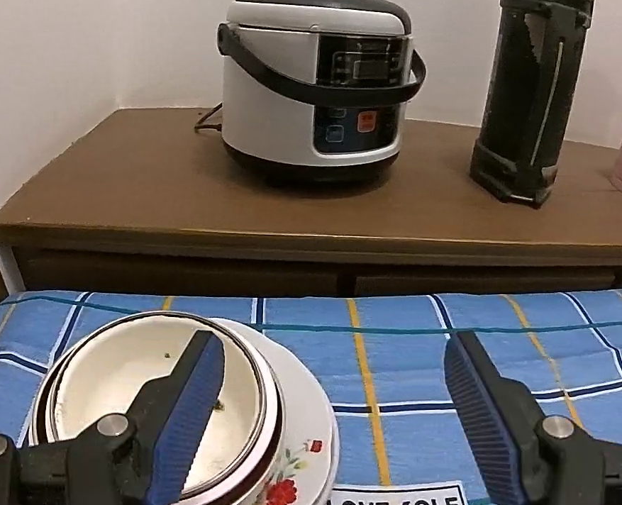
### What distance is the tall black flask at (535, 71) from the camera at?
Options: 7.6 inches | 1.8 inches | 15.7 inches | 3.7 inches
15.7 inches

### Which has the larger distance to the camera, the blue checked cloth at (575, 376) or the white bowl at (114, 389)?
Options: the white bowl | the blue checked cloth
the blue checked cloth

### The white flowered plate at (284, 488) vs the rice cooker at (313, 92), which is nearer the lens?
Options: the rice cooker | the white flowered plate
the white flowered plate

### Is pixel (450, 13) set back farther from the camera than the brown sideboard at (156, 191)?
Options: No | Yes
Yes

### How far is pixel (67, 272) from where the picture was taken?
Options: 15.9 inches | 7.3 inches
15.9 inches

